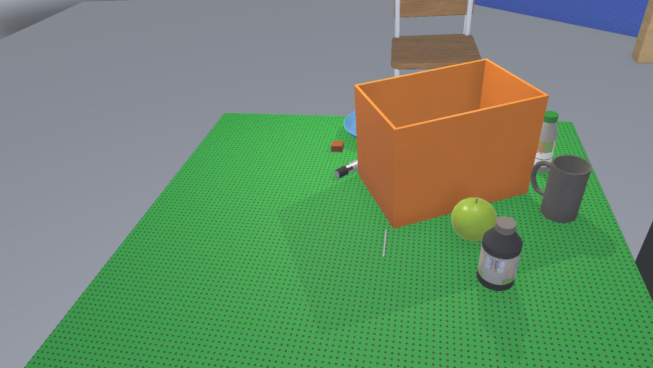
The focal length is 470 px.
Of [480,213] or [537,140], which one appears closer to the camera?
[480,213]

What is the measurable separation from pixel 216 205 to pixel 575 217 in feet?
2.379

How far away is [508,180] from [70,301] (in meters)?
1.686

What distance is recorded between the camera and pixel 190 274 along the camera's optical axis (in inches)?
33.44

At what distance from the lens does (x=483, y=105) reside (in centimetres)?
104.1

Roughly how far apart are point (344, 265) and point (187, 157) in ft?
6.505

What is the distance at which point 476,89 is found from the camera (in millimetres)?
1025

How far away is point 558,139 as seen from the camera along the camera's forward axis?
1123 mm

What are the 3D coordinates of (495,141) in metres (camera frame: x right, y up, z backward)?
(0.313, 0.079, -0.861)

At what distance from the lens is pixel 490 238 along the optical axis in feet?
2.398

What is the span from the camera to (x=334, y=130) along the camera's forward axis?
1.241m

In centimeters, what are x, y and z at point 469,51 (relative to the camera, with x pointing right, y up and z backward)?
(72.4, 66.9, -235.6)

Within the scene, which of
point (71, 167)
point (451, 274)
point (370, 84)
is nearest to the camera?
point (451, 274)

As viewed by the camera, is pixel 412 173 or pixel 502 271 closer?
pixel 502 271

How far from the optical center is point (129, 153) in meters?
2.706

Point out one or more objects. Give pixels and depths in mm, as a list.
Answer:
- mug [562,187]: 844 mm
- battery [346,169]: 1056 mm
- bottle [499,255]: 722 mm

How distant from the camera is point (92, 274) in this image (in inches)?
75.75

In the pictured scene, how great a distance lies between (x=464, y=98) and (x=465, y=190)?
9.32 inches
